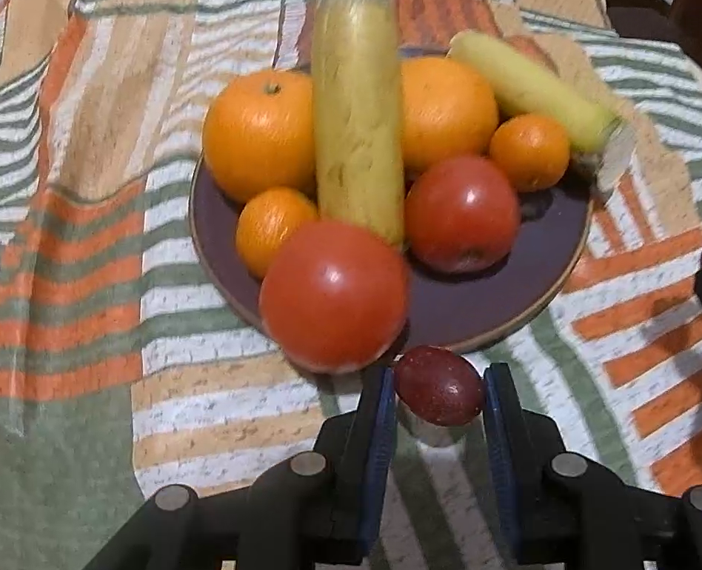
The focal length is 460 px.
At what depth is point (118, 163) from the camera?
0.251 meters

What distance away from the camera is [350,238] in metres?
0.140

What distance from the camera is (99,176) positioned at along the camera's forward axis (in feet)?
0.799

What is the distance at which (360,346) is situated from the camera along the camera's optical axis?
139 millimetres

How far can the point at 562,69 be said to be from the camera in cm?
25.9

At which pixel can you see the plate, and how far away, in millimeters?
(499, 303), 176 millimeters

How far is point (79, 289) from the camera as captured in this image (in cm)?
20.5

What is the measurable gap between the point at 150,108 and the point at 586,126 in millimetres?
271

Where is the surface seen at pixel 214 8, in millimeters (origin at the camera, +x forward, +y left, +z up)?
(328, 129, 231)

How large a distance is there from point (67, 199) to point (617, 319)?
0.294m

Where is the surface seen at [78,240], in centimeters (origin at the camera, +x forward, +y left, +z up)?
(22.0, 15.3, 2.2)

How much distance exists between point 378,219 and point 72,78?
27.1cm

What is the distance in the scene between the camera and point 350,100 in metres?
0.156

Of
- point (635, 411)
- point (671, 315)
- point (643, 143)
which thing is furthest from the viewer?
point (643, 143)

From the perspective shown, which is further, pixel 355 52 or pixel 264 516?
pixel 355 52

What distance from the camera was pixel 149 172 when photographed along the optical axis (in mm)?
228

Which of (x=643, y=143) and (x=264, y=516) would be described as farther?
(x=643, y=143)
